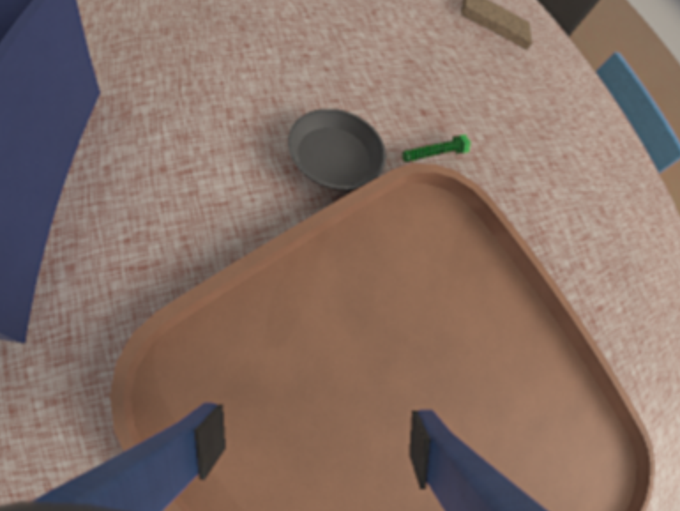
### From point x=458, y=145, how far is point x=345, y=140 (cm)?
7.5

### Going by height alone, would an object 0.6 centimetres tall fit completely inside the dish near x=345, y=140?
Yes.

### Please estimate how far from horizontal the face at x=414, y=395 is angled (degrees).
0

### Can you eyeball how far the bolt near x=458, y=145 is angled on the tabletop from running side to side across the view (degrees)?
26

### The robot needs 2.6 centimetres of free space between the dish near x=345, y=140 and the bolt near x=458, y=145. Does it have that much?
No.

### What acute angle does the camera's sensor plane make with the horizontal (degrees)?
27

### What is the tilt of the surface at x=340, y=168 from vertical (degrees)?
90

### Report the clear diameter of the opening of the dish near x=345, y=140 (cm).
5.3

